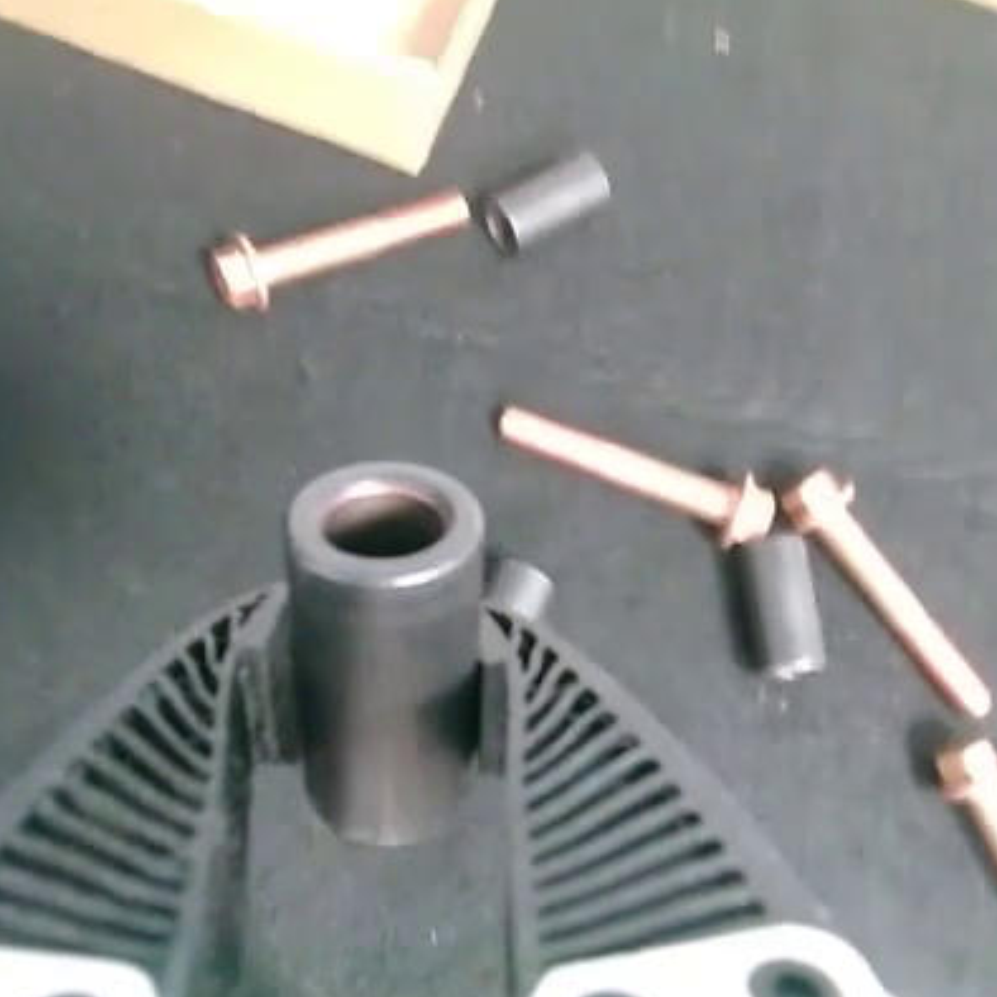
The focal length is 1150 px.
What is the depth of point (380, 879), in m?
0.276
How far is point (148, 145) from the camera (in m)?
0.340
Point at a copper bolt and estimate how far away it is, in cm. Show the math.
Pixel: (735, 509)
Edge pixels: (520, 407), (767, 525)
Size in pixels = √((767 - 520)² + (525 - 407)²) = 274 px
Actual size ≈ 7.5 cm
Distance = focal length × actual size / size in pixels = 1150 × 7.5 / 274 = 31.5 cm
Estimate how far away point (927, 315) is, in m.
0.359
